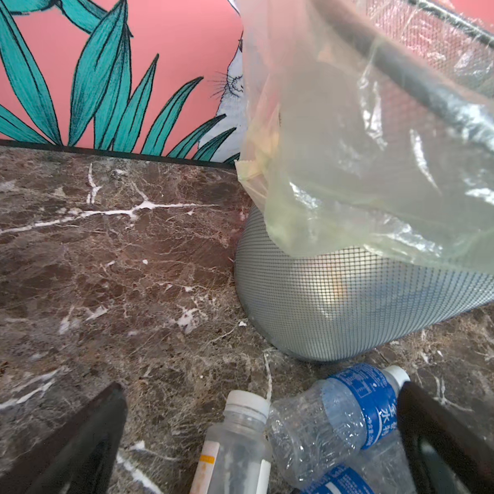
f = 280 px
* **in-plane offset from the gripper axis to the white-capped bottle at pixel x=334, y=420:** Right: 6.8 cm / down: 15.5 cm.
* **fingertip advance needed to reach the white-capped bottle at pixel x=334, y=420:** 8.8 cm.
